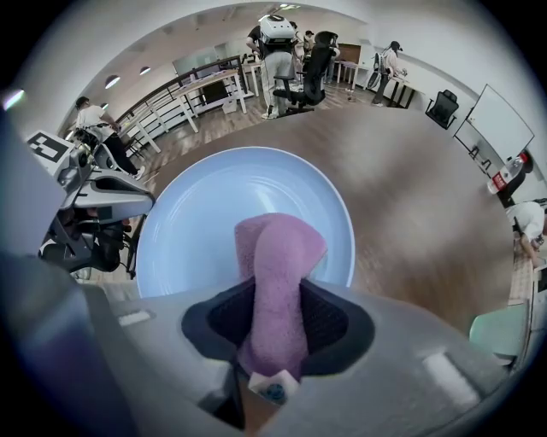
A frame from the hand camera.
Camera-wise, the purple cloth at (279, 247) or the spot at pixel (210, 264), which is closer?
the purple cloth at (279, 247)
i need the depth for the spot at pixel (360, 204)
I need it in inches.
6.2 in
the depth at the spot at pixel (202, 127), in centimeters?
193.1 cm
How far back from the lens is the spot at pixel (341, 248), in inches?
4.3 in
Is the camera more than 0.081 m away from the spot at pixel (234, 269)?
yes
